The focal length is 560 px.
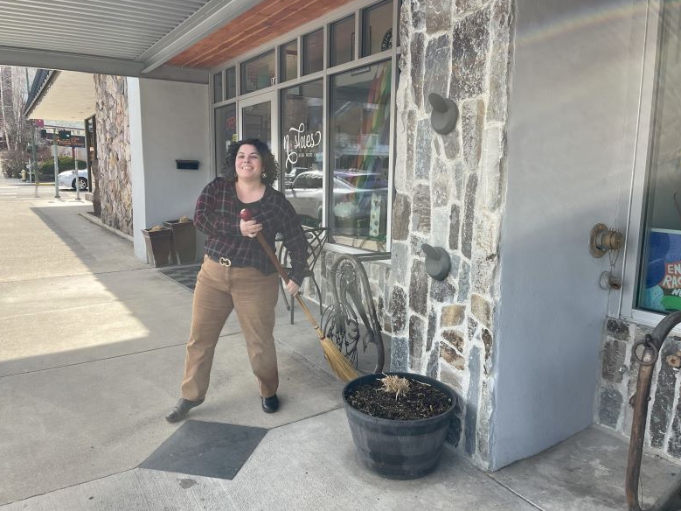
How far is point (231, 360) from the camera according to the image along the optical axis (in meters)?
4.27

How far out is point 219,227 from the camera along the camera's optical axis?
316 cm

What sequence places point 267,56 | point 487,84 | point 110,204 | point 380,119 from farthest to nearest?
point 110,204 → point 267,56 → point 380,119 → point 487,84

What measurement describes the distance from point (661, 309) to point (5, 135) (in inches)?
2217

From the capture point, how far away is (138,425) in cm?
323

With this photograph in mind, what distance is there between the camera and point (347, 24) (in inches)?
209

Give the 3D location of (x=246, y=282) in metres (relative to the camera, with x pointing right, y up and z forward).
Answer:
(-0.53, -0.15, 3.17)

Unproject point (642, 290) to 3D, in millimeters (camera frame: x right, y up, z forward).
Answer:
(1626, -186, 2999)

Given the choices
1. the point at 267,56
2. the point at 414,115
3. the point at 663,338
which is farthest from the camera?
the point at 267,56

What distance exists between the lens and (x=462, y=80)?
268 centimetres

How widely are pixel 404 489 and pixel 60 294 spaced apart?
509 centimetres

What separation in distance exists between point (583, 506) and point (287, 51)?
216 inches

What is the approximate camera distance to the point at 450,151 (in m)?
2.77

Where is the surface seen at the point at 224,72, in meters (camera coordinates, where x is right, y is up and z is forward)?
(-1.63, 2.57, 7.83)

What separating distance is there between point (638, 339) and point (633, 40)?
1554 mm

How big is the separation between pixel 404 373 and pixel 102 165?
38.8 ft

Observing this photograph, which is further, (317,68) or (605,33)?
(317,68)

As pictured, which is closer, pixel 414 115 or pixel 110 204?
pixel 414 115

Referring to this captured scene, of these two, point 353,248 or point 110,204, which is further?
point 110,204

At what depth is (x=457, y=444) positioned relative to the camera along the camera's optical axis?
288 centimetres

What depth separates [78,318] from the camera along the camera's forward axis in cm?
535

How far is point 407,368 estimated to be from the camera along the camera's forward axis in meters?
3.19

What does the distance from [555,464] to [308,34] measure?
4.83 m
